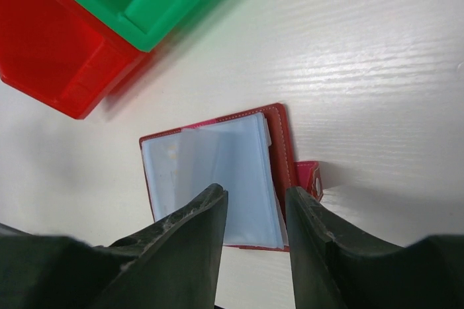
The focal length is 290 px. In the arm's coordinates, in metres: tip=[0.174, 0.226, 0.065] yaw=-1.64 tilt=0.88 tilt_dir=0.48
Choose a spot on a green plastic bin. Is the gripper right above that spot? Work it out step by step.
Green plastic bin: at (141, 20)
Spot straight below the gripper: (296, 174)
Error right in the image ≈ -0.101 m
Error up in the image ≈ 0.104 m
Image right, in the arm's axes = (cos(yaw), sin(yaw)) = (cos(-1.64), sin(-1.64)) = (-0.069, -0.998)
Image up, in the arm's axes = (-sin(yaw), cos(yaw)) = (0.998, -0.069)
Move = error right × image right + error up × image up = -0.101 × (-0.069, -0.998) + 0.104 × (0.998, -0.069) = (0.111, 0.094) m
Target = tip + move = (0.174, 0.226) + (0.111, 0.094) = (0.285, 0.320) m
Length of the move = √(0.111² + 0.094²) = 0.145 m
Lined up (within 0.02 m)? 0.145 ≥ 0.02, so no
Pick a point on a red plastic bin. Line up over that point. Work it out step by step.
Red plastic bin: at (64, 59)
Spot straight below the gripper: (296, 174)
Error right in the image ≈ -0.246 m
Error up in the image ≈ 0.093 m
Image right, in the arm's axes = (cos(yaw), sin(yaw)) = (cos(-1.64), sin(-1.64)) = (-0.069, -0.998)
Image up, in the arm's axes = (-sin(yaw), cos(yaw)) = (0.998, -0.069)
Move = error right × image right + error up × image up = -0.246 × (-0.069, -0.998) + 0.093 × (0.998, -0.069) = (0.110, 0.239) m
Target = tip + move = (0.174, 0.226) + (0.110, 0.239) = (0.284, 0.465) m
Length of the move = √(0.110² + 0.239²) = 0.263 m
Lined up to begin with (within 0.02 m)? 0.263 ≥ 0.02, so no
